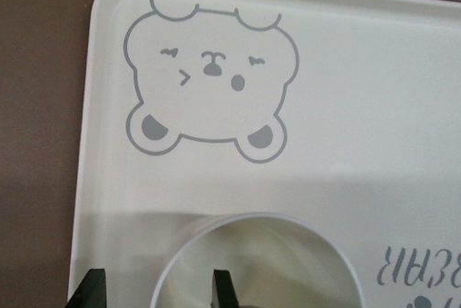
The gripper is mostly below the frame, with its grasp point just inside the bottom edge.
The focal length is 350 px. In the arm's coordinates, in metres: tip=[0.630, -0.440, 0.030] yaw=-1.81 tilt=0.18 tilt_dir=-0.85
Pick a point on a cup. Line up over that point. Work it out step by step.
Cup: at (289, 273)
Spot straight below the gripper: (157, 300)
Error right in the picture: about 0.068 m
Error up in the picture: about 0.006 m
Picture right, in the arm's axes = (cos(yaw), sin(yaw)) = (cos(-1.81), sin(-1.81)) = (-0.237, -0.972)
Picture up, in the arm's axes = (-sin(yaw), cos(yaw)) = (0.972, -0.237)
Move = error right * picture right + error up * picture up = 0.068 * (-0.237, -0.972) + 0.006 * (0.972, -0.237) = (-0.010, -0.068) m
Goal = tip + move = (0.630, -0.440) + (-0.010, -0.068) = (0.620, -0.508) m
Length of the move = sqrt((-0.010)^2 + (-0.068)^2) = 0.069 m
Lined up before the move (within 0.02 m)? 0.069 >= 0.02, so no
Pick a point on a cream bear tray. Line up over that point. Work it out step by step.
Cream bear tray: at (308, 104)
Spot straight below the gripper: (157, 300)
Error right in the picture: about 0.093 m
Error up in the picture: about 0.100 m
Picture right, in the arm's axes = (cos(yaw), sin(yaw)) = (cos(-1.81), sin(-1.81)) = (-0.237, -0.972)
Picture up, in the arm's axes = (-sin(yaw), cos(yaw)) = (0.972, -0.237)
Move = error right * picture right + error up * picture up = 0.093 * (-0.237, -0.972) + 0.100 * (0.972, -0.237) = (0.075, -0.114) m
Goal = tip + move = (0.630, -0.440) + (0.075, -0.114) = (0.705, -0.554) m
Length of the move = sqrt(0.075^2 + (-0.114)^2) = 0.136 m
Lined up before the move (within 0.02 m)? 0.136 >= 0.02, so no
